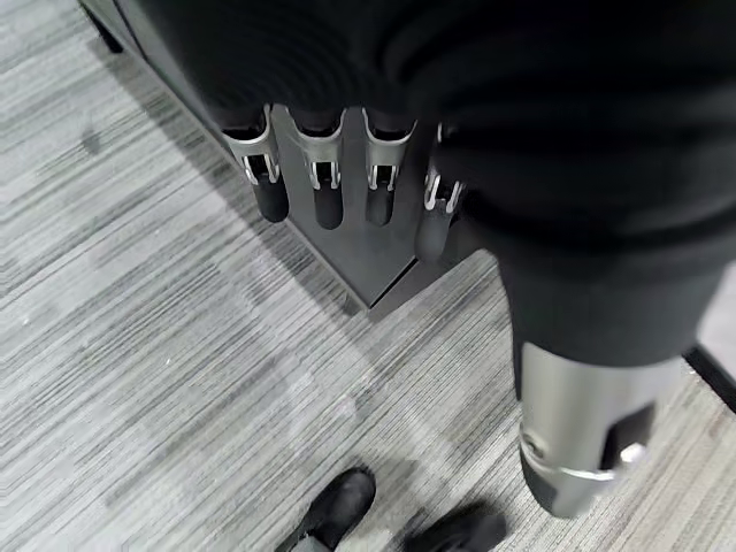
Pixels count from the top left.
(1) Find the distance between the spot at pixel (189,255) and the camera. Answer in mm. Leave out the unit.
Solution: 605
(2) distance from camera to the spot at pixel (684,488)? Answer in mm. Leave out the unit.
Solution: 622
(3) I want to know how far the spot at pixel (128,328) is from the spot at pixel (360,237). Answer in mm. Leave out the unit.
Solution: 515
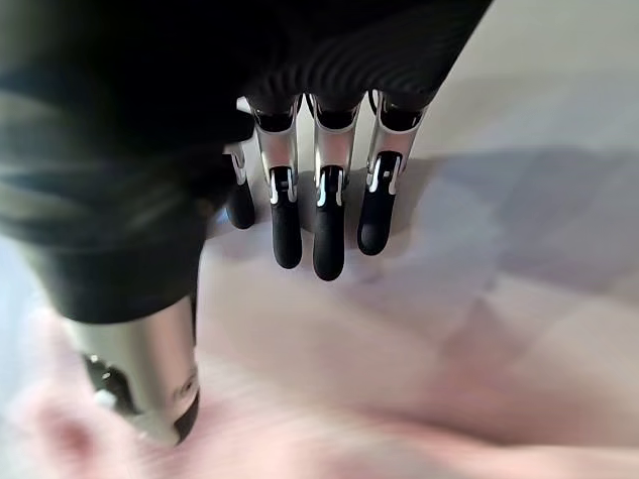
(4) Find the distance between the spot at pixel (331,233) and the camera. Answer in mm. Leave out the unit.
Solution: 155
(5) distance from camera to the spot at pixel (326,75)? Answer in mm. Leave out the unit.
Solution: 83
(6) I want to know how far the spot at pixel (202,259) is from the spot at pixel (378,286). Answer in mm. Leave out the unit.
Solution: 103
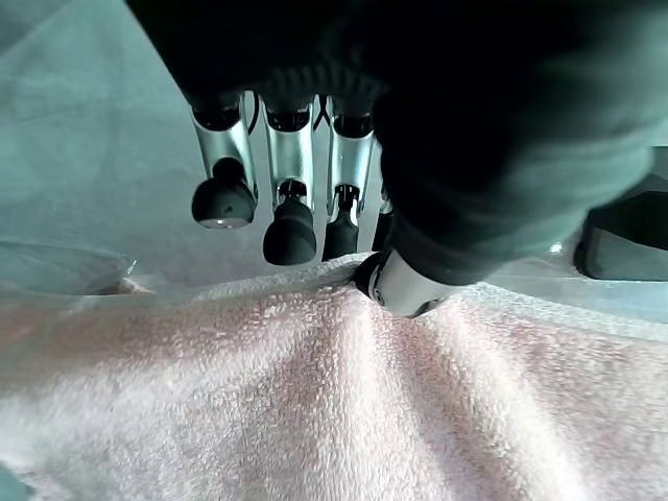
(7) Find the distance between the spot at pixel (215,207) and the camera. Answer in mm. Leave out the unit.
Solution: 123
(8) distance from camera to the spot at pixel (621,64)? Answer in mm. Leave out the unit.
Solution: 35
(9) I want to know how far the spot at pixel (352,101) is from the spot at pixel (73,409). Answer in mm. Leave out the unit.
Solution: 175
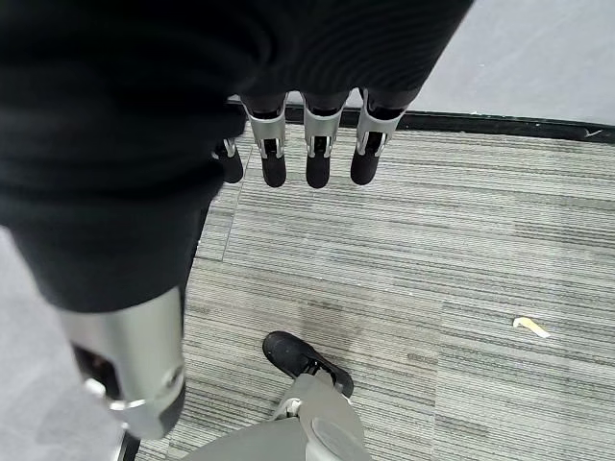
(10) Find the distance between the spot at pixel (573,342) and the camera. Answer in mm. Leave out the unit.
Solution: 526
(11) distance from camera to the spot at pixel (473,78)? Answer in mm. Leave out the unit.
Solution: 547
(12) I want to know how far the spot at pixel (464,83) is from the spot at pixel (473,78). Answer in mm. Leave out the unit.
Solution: 16
